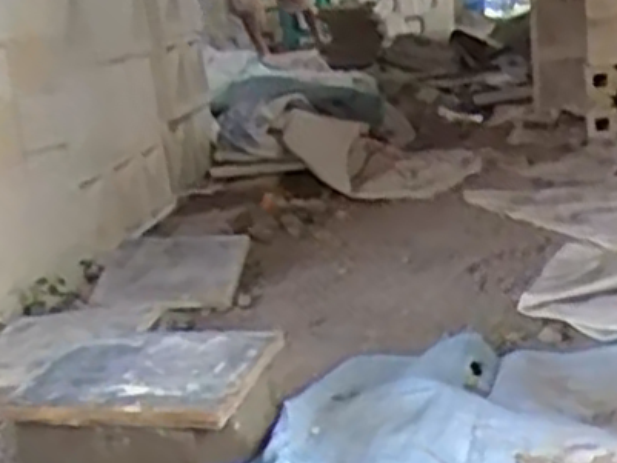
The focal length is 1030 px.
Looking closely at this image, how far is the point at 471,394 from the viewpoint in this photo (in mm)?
1248

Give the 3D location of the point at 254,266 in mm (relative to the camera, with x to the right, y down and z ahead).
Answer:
(-107, 70, 2057)

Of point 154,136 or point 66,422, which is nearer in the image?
point 66,422

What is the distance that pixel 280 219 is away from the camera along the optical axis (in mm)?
2551

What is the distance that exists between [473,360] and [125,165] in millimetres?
1466

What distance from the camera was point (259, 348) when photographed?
1.189 metres

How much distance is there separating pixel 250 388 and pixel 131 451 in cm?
15.1

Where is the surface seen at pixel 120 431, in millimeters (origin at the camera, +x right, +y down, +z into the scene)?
(-183, 195, 1008)

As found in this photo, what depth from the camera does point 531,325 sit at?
4.825 ft

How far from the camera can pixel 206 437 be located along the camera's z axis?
3.345 ft

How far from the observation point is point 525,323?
1482mm

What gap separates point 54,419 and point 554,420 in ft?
1.753

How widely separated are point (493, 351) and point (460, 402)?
183mm

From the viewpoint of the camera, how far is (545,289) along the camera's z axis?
166.8 centimetres

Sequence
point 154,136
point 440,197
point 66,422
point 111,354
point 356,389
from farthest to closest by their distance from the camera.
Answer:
1. point 154,136
2. point 440,197
3. point 356,389
4. point 111,354
5. point 66,422

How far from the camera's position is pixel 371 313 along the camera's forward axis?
172.1 centimetres

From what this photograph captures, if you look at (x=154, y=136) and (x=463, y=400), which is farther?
(x=154, y=136)

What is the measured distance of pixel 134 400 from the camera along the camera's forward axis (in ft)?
3.389

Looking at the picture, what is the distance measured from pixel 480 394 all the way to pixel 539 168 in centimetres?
156.8

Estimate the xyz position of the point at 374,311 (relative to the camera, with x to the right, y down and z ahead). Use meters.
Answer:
(0.111, 0.134, 1.728)

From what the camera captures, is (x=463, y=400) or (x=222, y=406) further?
(x=463, y=400)

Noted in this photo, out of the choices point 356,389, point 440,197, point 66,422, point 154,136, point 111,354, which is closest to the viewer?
point 66,422

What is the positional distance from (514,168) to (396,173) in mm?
325
